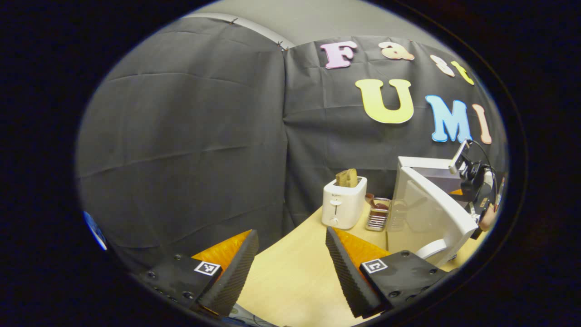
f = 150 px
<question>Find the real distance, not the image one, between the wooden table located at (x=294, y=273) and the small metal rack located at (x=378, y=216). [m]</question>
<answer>0.369 metres</answer>
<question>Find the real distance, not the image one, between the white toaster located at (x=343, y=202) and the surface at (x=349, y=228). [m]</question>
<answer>0.146 metres</answer>
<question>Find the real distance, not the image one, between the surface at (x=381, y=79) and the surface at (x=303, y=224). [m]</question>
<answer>1.022 metres</answer>
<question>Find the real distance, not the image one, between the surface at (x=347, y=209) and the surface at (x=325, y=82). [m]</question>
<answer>0.870 metres</answer>
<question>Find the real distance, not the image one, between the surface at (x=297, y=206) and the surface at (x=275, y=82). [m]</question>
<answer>1.021 metres</answer>
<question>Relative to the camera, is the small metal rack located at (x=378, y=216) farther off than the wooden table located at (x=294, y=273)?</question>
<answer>Yes</answer>
